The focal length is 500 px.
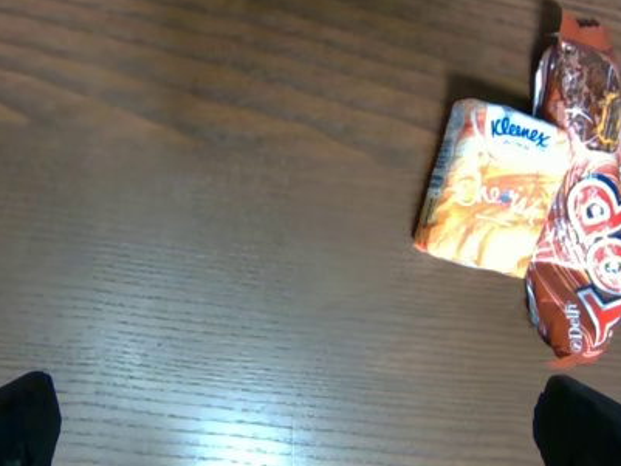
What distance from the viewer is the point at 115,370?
0.798 ft

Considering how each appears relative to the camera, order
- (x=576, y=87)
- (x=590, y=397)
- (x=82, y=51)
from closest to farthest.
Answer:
(x=590, y=397), (x=82, y=51), (x=576, y=87)

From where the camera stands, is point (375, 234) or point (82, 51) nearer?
point (82, 51)

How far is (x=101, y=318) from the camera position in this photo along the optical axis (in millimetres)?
239

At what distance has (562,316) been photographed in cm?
25.8

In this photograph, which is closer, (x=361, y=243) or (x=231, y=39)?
(x=231, y=39)

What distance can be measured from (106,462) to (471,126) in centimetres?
24.1

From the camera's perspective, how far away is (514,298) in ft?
0.897

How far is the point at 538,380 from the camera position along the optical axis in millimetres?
283

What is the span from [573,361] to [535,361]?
21mm

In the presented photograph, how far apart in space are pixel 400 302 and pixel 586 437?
181 millimetres

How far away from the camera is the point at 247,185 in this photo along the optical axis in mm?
241

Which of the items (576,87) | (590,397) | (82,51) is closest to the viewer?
(590,397)

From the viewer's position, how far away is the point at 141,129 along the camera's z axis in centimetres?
22.9

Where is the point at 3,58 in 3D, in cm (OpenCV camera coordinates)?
(-13.5, -7.7, 21.5)

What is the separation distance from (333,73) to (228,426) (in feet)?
0.603

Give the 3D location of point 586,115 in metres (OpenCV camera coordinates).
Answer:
(0.131, -0.056, 0.240)

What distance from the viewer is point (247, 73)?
23.3 centimetres

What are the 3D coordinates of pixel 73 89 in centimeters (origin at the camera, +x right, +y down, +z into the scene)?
(-10.7, -6.5, 22.2)

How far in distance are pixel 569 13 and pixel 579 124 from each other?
6.2 centimetres

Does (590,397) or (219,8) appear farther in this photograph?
(219,8)

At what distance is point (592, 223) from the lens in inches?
9.73

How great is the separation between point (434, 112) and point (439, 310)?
10.2 centimetres
